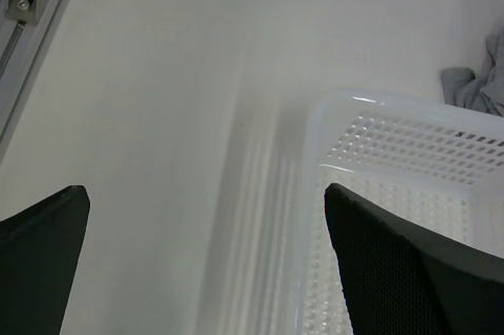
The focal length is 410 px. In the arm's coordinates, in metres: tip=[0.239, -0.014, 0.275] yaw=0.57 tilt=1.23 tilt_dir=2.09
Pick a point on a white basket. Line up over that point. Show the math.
White basket: at (447, 168)
Spot straight below the gripper: (171, 256)
Error right in the picture ≈ 0.281 m
Error up in the picture ≈ 0.087 m
Picture right, in the arm's axes = (cos(yaw), sin(yaw)) = (cos(0.57), sin(0.57)) = (0.842, 0.540)
Picture up, in the arm's axes = (-sin(yaw), cos(yaw)) = (-0.540, 0.842)
Move = error right * picture right + error up * picture up = 0.281 * (0.842, 0.540) + 0.087 * (-0.540, 0.842) = (0.190, 0.225) m
Goal = tip + move = (0.239, -0.014) + (0.190, 0.225) = (0.429, 0.211) m
Length of the move = sqrt(0.190^2 + 0.225^2) = 0.294 m
Lined up already (within 0.02 m)? 0.294 >= 0.02, so no
